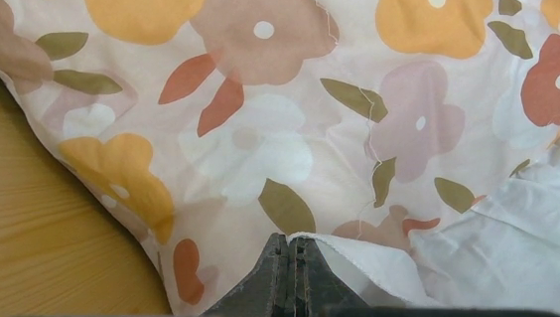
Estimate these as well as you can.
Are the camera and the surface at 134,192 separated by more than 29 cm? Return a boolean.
False
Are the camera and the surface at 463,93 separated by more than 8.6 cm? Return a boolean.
True
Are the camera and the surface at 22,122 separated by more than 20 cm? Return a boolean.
True
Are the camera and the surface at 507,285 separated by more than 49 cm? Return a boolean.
False
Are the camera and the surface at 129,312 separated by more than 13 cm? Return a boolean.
True
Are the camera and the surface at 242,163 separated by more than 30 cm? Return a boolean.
False
